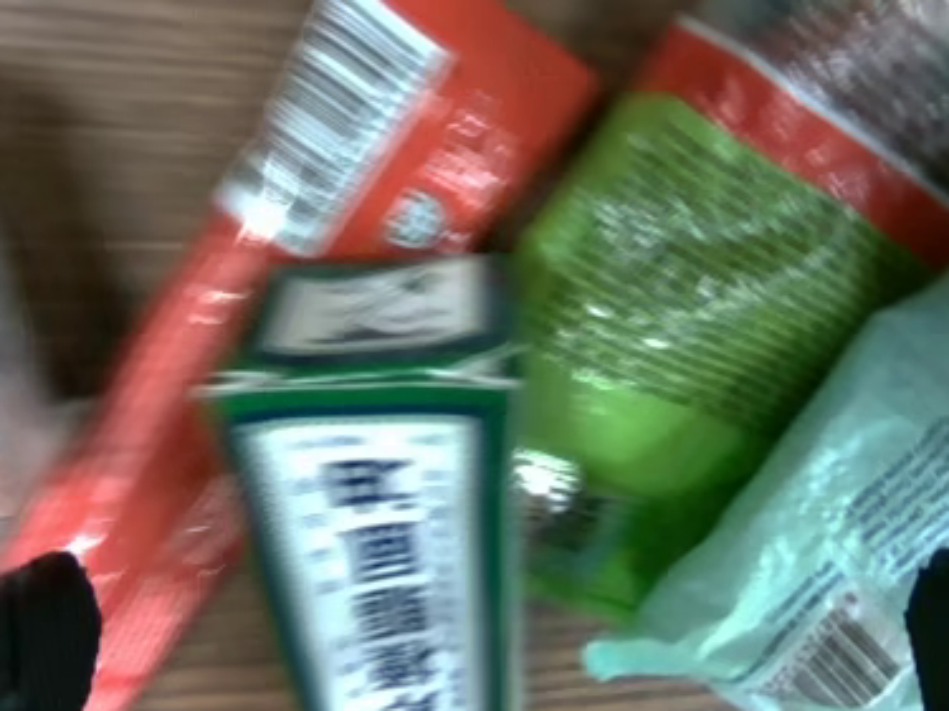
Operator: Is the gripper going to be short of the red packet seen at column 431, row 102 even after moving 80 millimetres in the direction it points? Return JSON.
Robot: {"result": false}
